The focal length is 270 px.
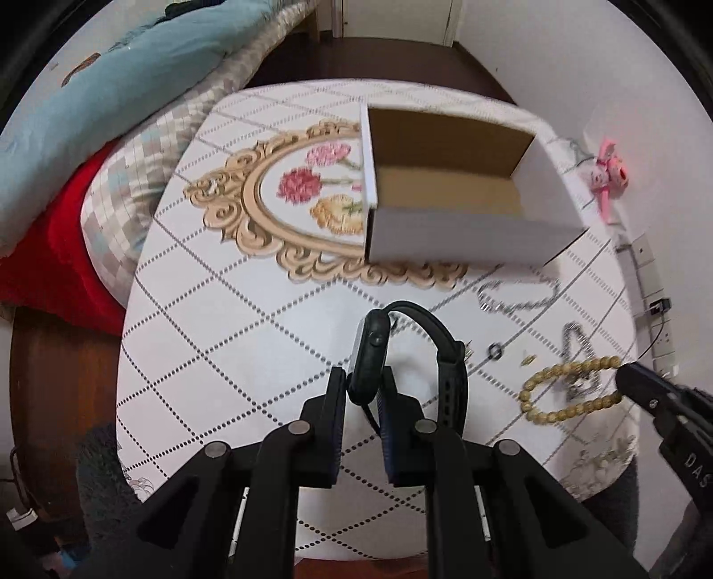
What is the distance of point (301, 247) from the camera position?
0.719 feet

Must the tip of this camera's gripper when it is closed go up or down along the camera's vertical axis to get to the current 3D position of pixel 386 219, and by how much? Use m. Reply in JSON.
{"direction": "up", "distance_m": 0.086}

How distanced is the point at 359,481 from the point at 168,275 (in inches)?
9.34

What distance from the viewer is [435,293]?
0.687 feet

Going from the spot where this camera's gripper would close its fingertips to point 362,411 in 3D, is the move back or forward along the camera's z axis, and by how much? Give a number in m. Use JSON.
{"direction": "forward", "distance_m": 0.050}

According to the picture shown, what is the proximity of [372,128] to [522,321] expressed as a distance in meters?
0.215

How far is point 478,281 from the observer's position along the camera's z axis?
0.214 metres

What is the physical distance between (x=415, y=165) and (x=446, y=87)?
4.447 ft

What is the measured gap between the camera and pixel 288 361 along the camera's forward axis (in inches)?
7.46

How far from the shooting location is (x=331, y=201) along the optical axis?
235 mm

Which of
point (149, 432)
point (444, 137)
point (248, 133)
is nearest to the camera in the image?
point (149, 432)

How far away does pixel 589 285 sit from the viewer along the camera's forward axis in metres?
0.218

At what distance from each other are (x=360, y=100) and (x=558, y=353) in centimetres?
37.9

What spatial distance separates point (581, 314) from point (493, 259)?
4.69 inches

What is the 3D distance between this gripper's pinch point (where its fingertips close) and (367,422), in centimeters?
6.8

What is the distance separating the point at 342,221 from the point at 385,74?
1.443 metres

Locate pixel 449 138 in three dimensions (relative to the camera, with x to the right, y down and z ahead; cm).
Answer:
(8.6, -15.6, 21.6)

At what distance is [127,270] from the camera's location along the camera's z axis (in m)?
0.244

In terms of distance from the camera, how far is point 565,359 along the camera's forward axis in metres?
0.193

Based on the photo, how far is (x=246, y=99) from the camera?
0.986ft

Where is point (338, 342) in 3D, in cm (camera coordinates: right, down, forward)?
(-1.5, 2.9, 19.5)

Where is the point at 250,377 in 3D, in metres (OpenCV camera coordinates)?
(-0.080, 0.055, 0.184)

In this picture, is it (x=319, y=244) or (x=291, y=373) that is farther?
(x=319, y=244)

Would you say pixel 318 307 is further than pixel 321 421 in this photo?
Yes

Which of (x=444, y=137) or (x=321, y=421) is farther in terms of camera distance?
(x=444, y=137)

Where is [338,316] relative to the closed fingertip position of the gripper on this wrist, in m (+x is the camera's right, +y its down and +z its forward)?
(-0.015, -0.025, 0.071)

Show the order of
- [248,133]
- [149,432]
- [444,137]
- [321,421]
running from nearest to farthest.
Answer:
[321,421]
[149,432]
[444,137]
[248,133]
